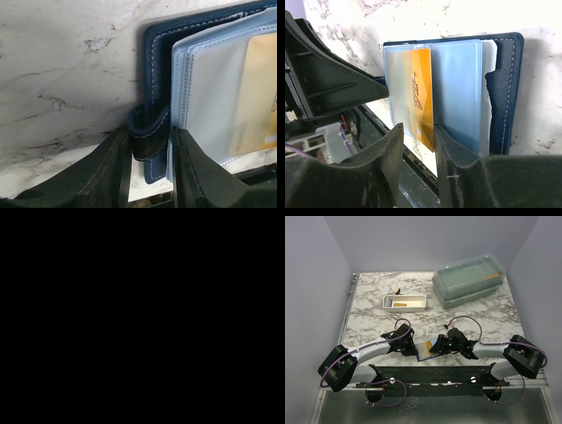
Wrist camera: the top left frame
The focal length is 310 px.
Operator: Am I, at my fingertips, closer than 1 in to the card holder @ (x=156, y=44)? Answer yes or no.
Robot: No
